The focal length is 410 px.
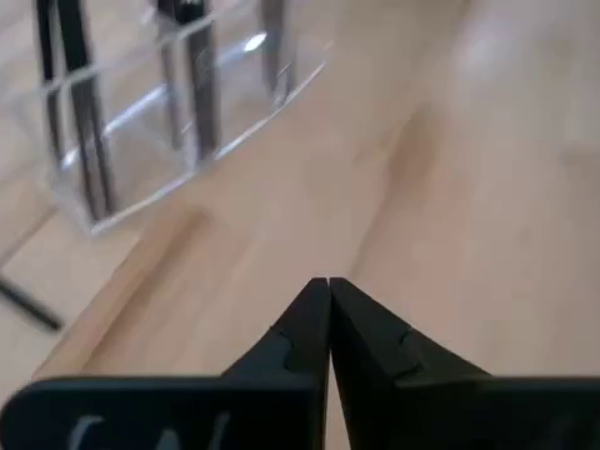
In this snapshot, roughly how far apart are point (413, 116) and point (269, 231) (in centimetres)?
12.4

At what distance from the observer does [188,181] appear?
204 mm

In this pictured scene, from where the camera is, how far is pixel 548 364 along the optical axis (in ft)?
0.58

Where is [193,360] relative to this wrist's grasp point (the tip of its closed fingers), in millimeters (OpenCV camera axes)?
(-51, 34, 50)

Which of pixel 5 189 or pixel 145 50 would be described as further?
pixel 145 50

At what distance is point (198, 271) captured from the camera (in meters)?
0.18

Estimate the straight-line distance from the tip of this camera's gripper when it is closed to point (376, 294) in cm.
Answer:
8.1

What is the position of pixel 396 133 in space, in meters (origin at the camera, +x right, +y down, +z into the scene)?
(0.058, -0.055, 0.242)

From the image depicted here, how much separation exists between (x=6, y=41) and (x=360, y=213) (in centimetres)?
23.6

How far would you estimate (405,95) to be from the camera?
10.30 inches

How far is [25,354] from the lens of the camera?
0.15 m

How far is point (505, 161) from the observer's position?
0.24 meters

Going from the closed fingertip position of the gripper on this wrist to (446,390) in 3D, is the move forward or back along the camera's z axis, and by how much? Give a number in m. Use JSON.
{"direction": "back", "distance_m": 0.067}

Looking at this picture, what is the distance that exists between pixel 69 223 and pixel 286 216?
0.332 feet

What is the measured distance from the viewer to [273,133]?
22.9 centimetres

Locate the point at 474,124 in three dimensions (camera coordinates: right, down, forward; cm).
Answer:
(11.0, -6.3, 25.6)

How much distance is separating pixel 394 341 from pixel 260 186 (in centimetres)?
14.9

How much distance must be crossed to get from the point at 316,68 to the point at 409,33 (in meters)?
0.09

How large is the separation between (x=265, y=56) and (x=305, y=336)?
0.765ft

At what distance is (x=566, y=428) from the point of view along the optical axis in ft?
0.12

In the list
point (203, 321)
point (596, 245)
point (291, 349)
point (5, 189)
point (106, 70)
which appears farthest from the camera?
point (106, 70)

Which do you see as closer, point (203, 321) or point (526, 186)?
point (203, 321)

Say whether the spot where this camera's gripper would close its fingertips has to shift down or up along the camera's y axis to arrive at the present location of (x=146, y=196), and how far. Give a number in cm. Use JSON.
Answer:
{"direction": "up", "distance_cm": 3.4}

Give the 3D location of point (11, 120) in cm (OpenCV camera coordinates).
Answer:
(-15.3, -5.5, 21.1)

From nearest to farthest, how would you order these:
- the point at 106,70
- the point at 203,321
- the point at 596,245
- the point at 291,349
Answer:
the point at 291,349, the point at 203,321, the point at 596,245, the point at 106,70

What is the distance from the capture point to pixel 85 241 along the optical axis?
18.0cm

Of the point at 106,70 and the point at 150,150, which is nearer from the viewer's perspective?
the point at 150,150
